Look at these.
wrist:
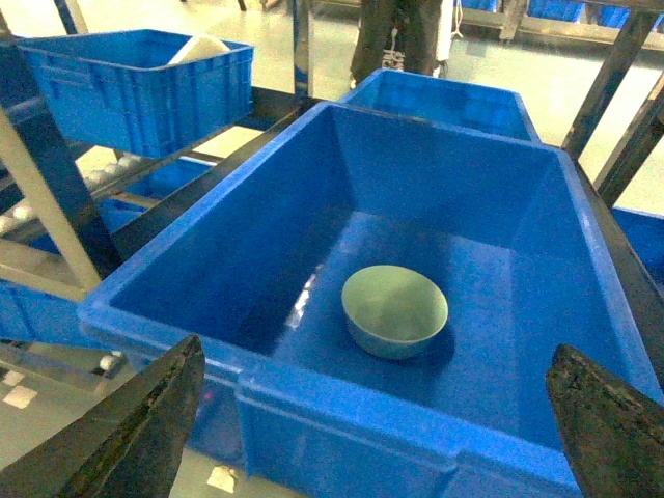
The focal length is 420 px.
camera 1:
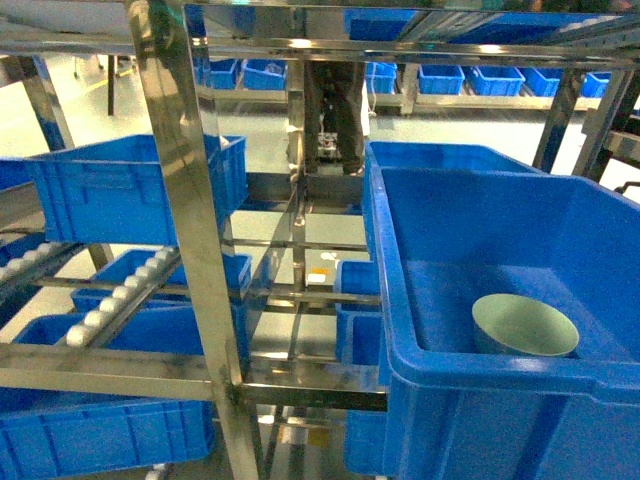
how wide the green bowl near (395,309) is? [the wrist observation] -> about 120 mm
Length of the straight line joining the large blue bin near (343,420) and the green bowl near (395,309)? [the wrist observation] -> about 328 mm
